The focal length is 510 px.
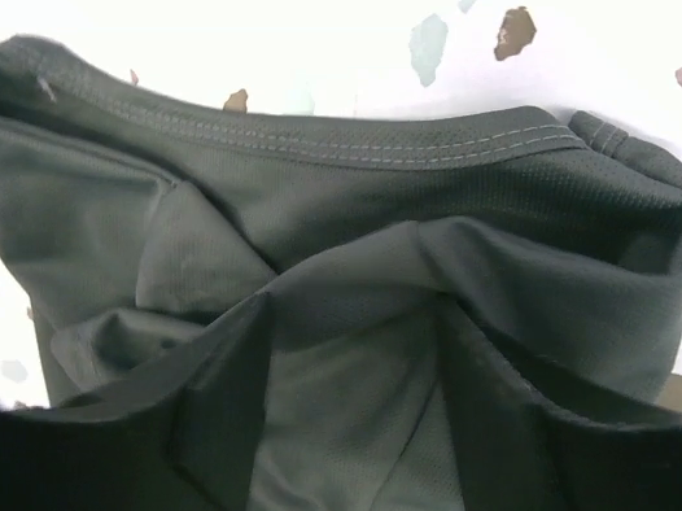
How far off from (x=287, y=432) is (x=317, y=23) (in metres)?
0.130

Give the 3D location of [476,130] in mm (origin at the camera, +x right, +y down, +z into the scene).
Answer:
(33, -30, 122)

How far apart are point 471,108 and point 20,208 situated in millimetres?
156

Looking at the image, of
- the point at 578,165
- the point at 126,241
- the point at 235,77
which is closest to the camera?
the point at 578,165

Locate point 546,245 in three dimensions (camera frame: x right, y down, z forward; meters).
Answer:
(0.052, -0.002, 0.127)

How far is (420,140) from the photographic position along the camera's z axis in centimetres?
12.9

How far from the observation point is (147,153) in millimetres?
165

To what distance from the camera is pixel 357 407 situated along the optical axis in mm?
164

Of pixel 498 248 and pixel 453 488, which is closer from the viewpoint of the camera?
pixel 498 248

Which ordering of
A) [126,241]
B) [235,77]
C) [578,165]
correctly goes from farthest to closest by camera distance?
[126,241] > [235,77] > [578,165]

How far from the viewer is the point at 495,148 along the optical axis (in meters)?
0.120

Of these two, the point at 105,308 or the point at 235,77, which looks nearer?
the point at 235,77

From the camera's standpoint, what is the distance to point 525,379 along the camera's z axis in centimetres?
8.2

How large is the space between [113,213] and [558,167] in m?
0.142

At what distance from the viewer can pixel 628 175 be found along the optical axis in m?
0.111

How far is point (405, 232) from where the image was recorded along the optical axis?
0.430 feet

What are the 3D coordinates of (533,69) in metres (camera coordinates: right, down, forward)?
(0.047, -0.045, 0.121)

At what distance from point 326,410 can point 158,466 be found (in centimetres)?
10.5

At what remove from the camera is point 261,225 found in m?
0.158

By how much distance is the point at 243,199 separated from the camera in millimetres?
159

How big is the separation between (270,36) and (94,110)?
0.066 metres

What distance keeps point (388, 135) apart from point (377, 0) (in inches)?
1.35

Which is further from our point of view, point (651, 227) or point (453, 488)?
point (453, 488)
